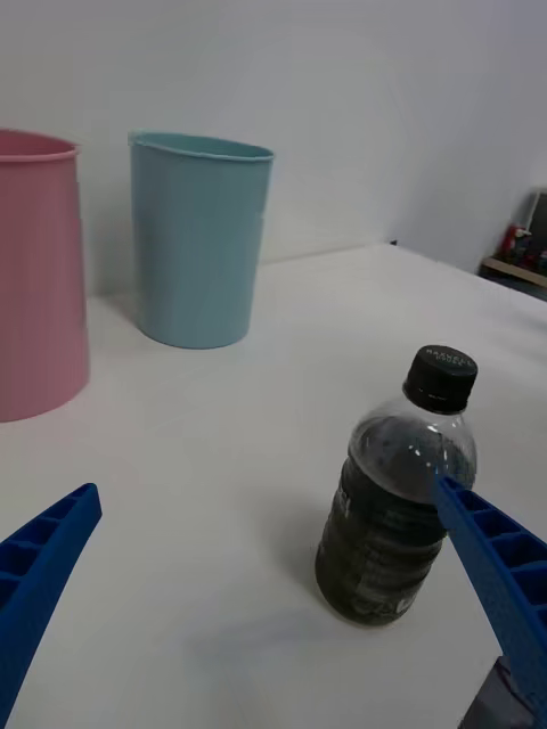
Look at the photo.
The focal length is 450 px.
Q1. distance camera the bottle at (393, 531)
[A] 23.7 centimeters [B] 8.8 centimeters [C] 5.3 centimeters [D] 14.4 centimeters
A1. A

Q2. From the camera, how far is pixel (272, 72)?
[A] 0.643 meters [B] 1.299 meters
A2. A

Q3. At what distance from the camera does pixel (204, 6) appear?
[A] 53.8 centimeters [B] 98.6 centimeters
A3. A

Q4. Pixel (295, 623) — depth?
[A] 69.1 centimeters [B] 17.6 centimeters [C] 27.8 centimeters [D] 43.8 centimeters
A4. C

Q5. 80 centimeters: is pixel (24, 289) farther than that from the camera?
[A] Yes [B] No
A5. B

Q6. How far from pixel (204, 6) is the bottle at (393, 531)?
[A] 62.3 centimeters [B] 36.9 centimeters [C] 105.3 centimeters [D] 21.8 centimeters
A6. A

